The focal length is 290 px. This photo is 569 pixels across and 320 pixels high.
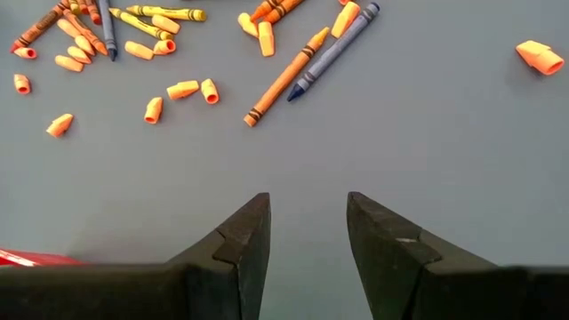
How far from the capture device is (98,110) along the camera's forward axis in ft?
0.891

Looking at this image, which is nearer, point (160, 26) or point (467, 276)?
point (467, 276)

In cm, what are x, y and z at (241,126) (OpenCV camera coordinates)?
(-3.2, -2.5, 22.3)

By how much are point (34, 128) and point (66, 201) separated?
0.098 m

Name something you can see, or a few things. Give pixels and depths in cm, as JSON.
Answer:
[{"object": "orange crayon", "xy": [286, 78], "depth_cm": 21.4}]

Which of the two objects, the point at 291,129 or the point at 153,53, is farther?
the point at 153,53

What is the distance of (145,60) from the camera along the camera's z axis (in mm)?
268

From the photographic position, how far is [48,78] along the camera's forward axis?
0.304 metres

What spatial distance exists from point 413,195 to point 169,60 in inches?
8.99

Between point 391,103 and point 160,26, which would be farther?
point 160,26

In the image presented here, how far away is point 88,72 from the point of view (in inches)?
11.31

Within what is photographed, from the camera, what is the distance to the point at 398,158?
0.184 metres

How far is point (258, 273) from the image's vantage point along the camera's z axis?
2.95 inches

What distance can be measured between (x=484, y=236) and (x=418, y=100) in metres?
0.089

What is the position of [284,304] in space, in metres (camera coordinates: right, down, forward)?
(0.001, 0.093, 0.185)

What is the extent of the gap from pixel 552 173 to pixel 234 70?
219mm

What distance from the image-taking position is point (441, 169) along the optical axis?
175mm

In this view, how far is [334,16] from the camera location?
219 millimetres
